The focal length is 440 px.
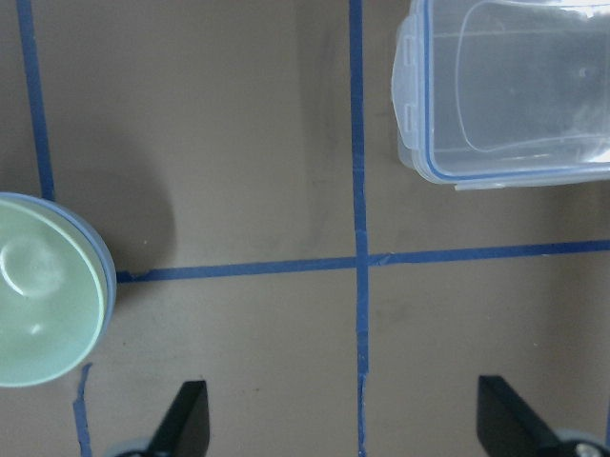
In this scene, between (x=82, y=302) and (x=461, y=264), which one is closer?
(x=82, y=302)

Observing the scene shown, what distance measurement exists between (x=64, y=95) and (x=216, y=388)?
0.266m

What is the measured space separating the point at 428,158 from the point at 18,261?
0.314 metres

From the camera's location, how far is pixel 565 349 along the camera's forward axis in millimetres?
397

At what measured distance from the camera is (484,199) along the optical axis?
1.210 ft

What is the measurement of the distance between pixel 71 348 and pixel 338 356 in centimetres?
21.0

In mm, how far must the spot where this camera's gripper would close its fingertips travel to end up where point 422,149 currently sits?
175

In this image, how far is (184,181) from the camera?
35.0cm

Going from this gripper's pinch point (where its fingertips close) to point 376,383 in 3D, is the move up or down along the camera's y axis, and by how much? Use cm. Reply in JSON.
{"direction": "down", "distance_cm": 7.9}

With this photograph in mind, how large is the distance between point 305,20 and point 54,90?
7.70 inches

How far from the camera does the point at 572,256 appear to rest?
0.382 meters

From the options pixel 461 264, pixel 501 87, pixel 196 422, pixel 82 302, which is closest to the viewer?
pixel 196 422

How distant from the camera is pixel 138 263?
0.359m

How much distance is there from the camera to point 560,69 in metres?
0.283

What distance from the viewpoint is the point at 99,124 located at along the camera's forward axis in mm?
338

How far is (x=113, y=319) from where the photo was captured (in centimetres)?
36.7

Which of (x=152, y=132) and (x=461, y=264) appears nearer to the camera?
(x=152, y=132)

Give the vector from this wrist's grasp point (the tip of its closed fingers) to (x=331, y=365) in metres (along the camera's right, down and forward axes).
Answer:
(0.009, 0.062, 0.226)

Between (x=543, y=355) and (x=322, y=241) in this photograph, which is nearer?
(x=322, y=241)

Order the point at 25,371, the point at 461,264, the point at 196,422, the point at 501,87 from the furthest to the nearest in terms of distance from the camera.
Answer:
the point at 461,264 → the point at 25,371 → the point at 501,87 → the point at 196,422

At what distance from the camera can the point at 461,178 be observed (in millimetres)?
286

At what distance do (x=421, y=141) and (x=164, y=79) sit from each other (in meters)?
0.197

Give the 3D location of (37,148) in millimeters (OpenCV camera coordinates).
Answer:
(-206, -62, 338)

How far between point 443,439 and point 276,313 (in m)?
0.197

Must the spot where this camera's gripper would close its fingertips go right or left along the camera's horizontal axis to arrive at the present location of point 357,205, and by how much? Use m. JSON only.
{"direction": "right", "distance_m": 0.030}

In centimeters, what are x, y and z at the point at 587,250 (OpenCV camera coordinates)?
(24.3, 1.9, 38.2)

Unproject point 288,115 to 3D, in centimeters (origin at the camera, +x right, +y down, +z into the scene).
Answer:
(-1.5, -8.8, 34.6)
